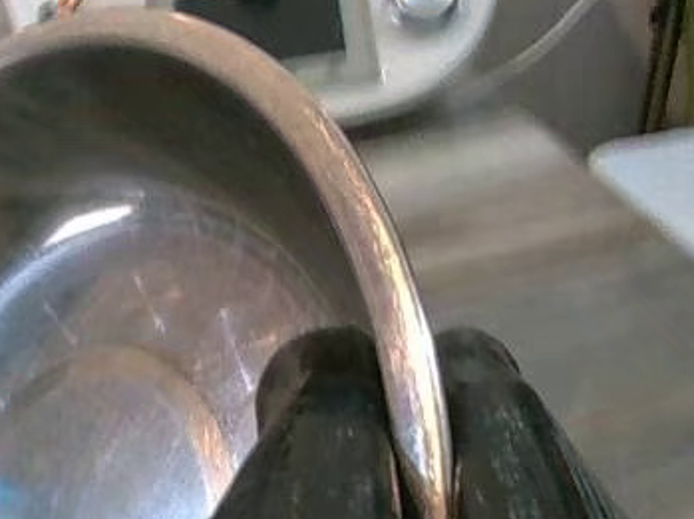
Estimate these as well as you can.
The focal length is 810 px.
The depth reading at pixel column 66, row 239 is 165 mm.
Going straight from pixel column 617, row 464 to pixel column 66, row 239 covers 149 mm.
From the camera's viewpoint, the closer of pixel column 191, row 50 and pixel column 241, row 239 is pixel column 191, row 50.
